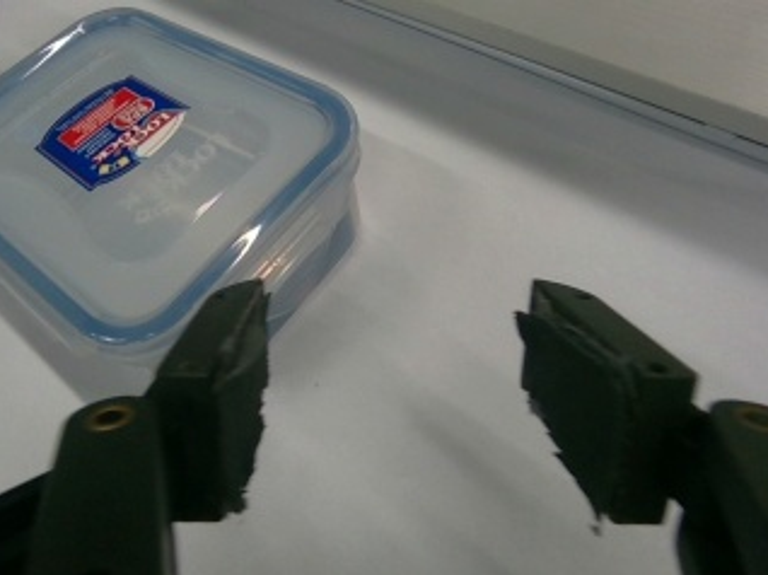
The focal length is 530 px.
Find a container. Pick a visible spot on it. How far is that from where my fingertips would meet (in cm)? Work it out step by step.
Where the fingertips would meet: at (393, 320), depth ~ 11.2 cm
Container: at (136, 172), depth ~ 14.3 cm
Forward = object depth - fingertip depth = 14.3 - 11.2 = 3.1 cm
Right of the fingertips ~ -6.8 cm
Down from the fingertips ~ -3.8 cm
Total distance = sqrt(forward**2 + right**2 + down**2) = sqrt(3.1**2 + (-6.8)**2 + (-3.8)**2) = 8.4 cm
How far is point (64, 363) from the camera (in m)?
0.17
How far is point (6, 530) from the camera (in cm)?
6.2
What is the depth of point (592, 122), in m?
0.19
